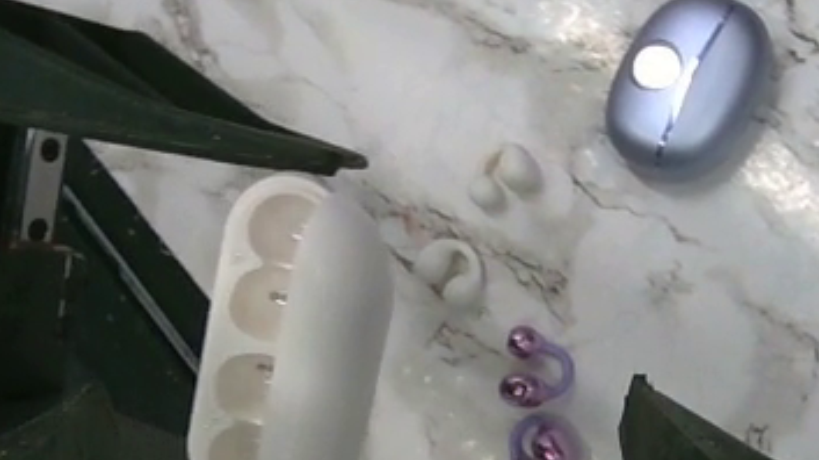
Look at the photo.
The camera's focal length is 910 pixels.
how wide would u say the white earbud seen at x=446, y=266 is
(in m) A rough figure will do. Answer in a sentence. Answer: The white earbud seen at x=446, y=266 has a width of 0.03 m.
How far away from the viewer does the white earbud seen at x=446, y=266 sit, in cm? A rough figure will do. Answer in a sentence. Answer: The white earbud seen at x=446, y=266 lies at roughly 36 cm from the camera.
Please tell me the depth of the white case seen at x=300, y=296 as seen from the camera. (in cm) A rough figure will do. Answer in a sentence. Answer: The camera sees the white case seen at x=300, y=296 at a depth of 16 cm.
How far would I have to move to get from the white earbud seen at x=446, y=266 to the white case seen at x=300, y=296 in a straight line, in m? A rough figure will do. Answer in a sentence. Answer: A string stretched from the white earbud seen at x=446, y=266 to the white case seen at x=300, y=296 would measure 0.20 m.
